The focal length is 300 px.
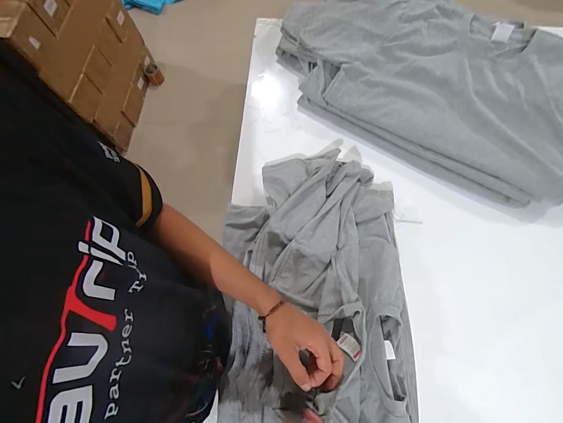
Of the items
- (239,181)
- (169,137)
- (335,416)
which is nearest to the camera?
(335,416)

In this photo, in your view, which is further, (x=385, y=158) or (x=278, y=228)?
(x=385, y=158)

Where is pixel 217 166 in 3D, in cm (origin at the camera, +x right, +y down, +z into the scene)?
(-35.7, -24.9, 168.9)

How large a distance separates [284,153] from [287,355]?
16.49 inches

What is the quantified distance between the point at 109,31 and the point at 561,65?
1641 millimetres

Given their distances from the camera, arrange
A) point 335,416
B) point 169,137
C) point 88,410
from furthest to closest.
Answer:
point 169,137
point 335,416
point 88,410

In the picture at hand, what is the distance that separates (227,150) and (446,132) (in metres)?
1.241

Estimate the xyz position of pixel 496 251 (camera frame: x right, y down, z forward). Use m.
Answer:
(0.433, 0.080, 0.613)

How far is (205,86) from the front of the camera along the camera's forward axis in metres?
1.683

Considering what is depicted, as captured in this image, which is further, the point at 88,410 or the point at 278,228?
the point at 278,228

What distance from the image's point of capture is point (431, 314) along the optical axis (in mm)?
600

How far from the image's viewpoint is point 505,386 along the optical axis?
0.544m

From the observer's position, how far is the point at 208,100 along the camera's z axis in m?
1.685

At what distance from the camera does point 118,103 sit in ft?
5.124

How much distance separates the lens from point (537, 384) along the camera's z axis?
54.3 cm

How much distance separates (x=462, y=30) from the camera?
0.644 m

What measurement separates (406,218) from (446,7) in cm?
46.0

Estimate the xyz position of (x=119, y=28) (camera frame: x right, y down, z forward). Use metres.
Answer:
(-0.770, -0.869, 1.447)

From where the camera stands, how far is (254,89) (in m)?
0.745

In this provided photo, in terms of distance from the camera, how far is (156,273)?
0.338 metres

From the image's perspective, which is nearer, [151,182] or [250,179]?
[151,182]

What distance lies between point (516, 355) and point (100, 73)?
177.7cm

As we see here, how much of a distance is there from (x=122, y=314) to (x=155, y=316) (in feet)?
0.150
